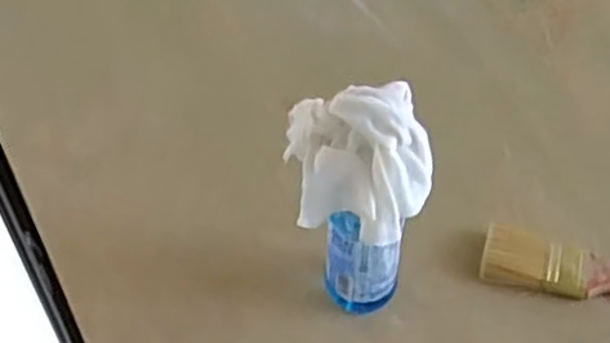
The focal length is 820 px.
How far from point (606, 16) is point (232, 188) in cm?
50.3

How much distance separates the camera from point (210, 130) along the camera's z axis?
834 millimetres

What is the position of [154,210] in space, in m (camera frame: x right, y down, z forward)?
(-0.140, 0.037, 0.775)

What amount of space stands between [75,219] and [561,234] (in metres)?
0.444

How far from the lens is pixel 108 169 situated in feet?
2.621

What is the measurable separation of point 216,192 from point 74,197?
12.9 centimetres

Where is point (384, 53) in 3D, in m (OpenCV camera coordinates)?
(0.089, -0.131, 0.904)

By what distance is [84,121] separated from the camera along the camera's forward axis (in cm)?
83.2

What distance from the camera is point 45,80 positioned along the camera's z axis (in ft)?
2.836

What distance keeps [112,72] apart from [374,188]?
0.429m

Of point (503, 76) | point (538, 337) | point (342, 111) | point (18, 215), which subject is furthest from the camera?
point (503, 76)

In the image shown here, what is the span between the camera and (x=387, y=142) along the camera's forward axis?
1.783ft

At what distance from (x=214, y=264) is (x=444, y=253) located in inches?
8.12

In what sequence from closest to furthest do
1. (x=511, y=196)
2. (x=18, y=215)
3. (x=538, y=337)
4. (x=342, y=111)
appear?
(x=18, y=215)
(x=342, y=111)
(x=538, y=337)
(x=511, y=196)

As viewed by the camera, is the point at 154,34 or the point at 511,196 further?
the point at 154,34

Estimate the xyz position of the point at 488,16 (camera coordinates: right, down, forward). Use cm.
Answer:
(21.6, -18.3, 95.5)

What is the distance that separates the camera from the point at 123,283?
0.724 meters

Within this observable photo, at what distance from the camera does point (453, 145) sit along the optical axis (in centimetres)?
82.0

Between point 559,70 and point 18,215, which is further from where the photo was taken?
point 559,70

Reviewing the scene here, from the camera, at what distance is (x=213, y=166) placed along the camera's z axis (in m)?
0.807

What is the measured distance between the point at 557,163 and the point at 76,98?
490mm

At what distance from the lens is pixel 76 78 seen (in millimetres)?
877

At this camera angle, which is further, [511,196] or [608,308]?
[511,196]
